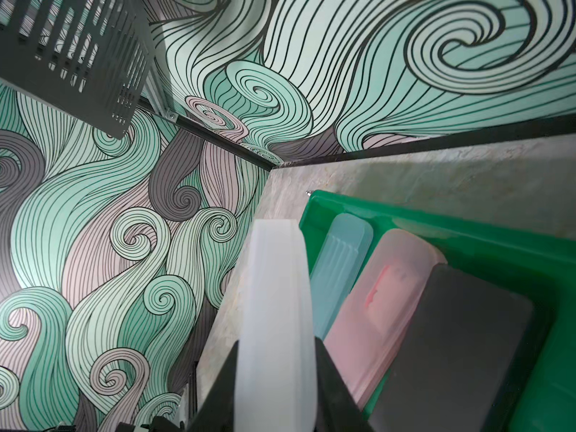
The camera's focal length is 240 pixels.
[INFO] the green storage box at pixel (483, 239) compared to the spot at (316, 230), nearer: green storage box at pixel (483, 239)
[INFO] the spot at (354, 80) vs the spot at (54, 331) closest: spot at (354, 80)
[INFO] measured depth of the spot at (187, 32) (meters): 0.342
[INFO] distance camera to the spot at (15, 419) (meters): 0.667
[INFO] d(the green storage box at pixel (483, 239), the spot at (54, 331)) (meters): 1.024
[INFO] camera depth of the spot at (89, 381) (meters): 0.736
[INFO] camera range to the spot at (529, 141) (meters): 0.218
